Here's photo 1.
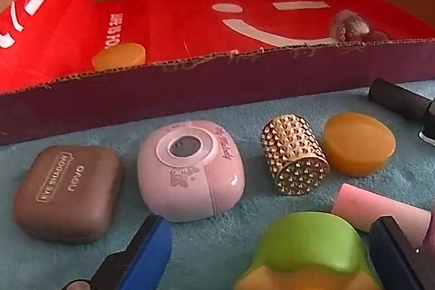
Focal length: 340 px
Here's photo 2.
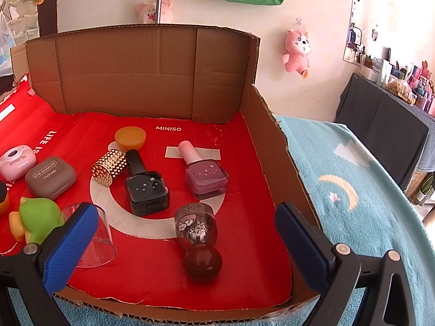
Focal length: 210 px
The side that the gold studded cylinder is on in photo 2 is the left.
